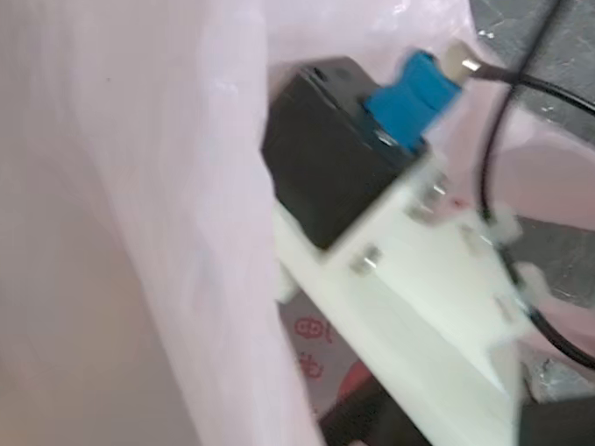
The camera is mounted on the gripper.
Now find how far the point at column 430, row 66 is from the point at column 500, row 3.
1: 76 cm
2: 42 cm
2: 42 cm

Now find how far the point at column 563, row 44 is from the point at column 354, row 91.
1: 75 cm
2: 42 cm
2: 42 cm

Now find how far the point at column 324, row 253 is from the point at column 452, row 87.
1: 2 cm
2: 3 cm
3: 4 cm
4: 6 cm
3: 4 cm

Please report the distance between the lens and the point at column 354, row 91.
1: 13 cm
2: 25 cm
1: 13 cm

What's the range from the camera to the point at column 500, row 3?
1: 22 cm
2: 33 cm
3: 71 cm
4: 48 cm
4: 48 cm

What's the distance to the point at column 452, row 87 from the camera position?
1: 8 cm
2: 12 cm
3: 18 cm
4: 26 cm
2: 12 cm

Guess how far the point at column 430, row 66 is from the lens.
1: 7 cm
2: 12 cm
2: 12 cm

